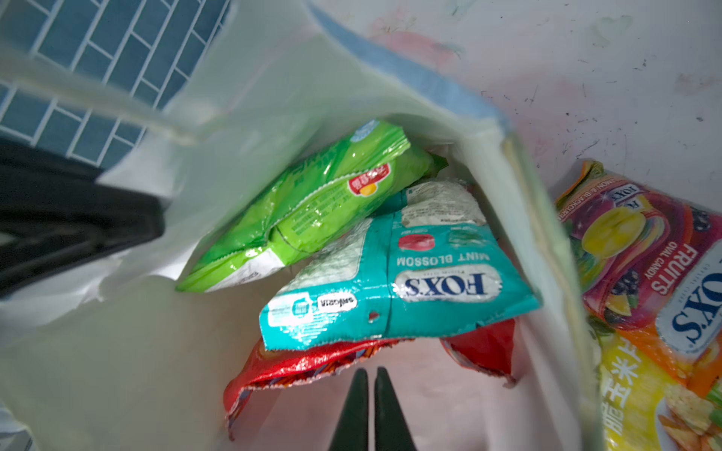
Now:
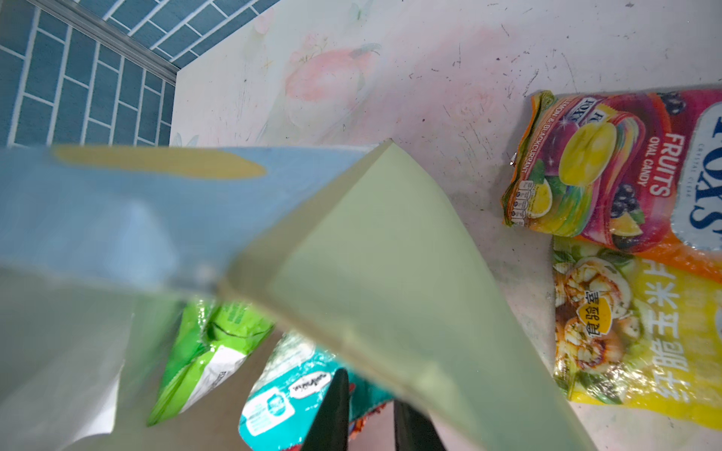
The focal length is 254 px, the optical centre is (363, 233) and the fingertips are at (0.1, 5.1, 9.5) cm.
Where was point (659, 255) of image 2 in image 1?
[636, 338]
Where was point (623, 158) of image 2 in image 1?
[641, 248]
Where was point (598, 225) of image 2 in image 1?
[597, 295]
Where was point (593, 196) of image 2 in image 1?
[604, 269]
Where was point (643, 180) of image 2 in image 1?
[650, 274]
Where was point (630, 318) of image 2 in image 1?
[592, 379]
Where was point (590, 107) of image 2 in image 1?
[631, 194]
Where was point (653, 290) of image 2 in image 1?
[619, 364]
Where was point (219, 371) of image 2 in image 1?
[254, 270]
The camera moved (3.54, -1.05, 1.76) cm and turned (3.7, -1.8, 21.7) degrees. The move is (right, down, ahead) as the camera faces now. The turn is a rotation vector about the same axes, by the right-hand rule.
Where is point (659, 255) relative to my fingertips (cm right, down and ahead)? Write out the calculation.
Same point in image 1: (636, 338)
Lens distortion: small, but non-square pixels can throw off triangulation
Estimated depth: about 17.5 cm
Right of the camera: about 20.5 cm
Down from the camera: about 1.3 cm
Offset = (right, down, depth) - fingertips = (20.5, 1.3, 17.5) - (0.1, 5.1, 9.5) = (20.4, -3.8, 8.0) cm
Between the fingers? no
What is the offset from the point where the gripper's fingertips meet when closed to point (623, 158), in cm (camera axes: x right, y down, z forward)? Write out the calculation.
Same point in image 1: (641, 248)
Lens distortion: small
With the camera's turn undone = (641, 248) rotated by (-3.7, 1.8, -21.7) degrees = (645, 156)
Disparity in x = 645 - 623 = 22 px
Pixels from centre = 645 - 363 = 282 px
Depth = (focal length * move right - pixels from centre * move ahead) / disparity = (254 * 3.54 - 282 * 1.76) / 22 = (899.16 - 496.32) / 22 = 402.84 / 22 = 18.3 cm
Right of the camera: about 18.8 cm
Down from the camera: about -5.2 cm
Offset = (right, down, depth) - fingertips = (18.8, -5.2, 18.3) - (0.1, 5.1, 9.5) = (18.7, -10.3, 8.8) cm
Between the fingers? no
